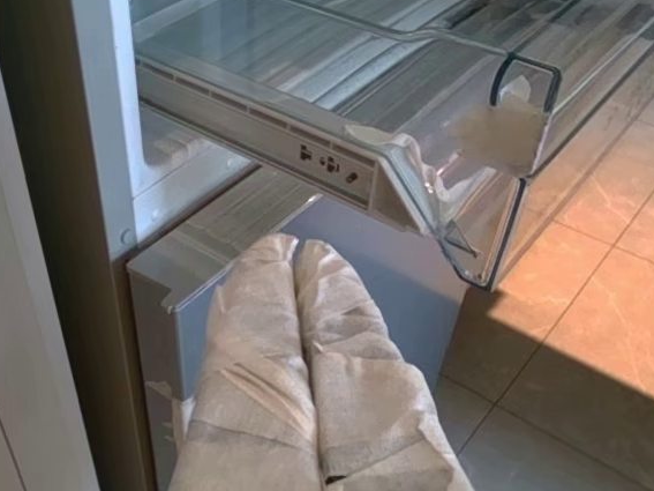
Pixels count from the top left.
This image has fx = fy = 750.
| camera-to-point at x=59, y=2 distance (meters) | 0.388 |
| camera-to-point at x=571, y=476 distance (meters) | 1.358 |
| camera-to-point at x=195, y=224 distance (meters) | 0.546 |
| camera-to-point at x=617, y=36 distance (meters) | 0.453 |
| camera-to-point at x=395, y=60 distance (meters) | 0.680 |
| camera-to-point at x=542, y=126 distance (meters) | 0.366 |
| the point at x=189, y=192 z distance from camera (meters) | 0.551 |
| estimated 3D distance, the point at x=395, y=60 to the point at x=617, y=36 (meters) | 0.253 |
